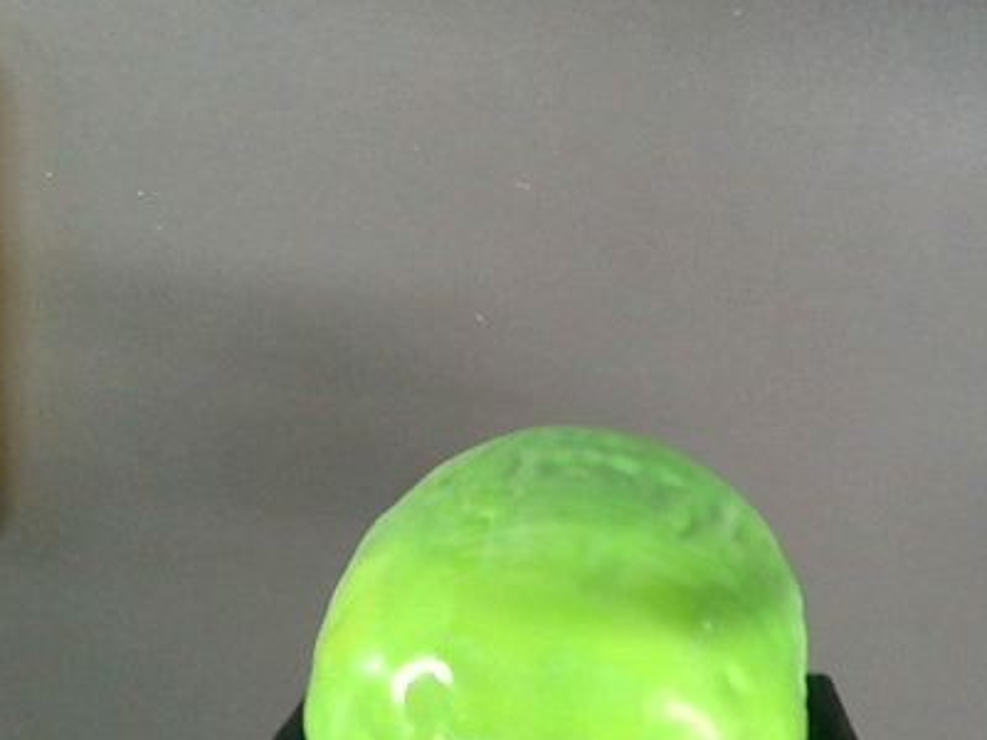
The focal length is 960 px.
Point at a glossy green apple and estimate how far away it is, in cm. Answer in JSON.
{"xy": [553, 696], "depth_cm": 11.1}
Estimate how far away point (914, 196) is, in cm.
41.7
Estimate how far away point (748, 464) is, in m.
0.45
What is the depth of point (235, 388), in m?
0.46
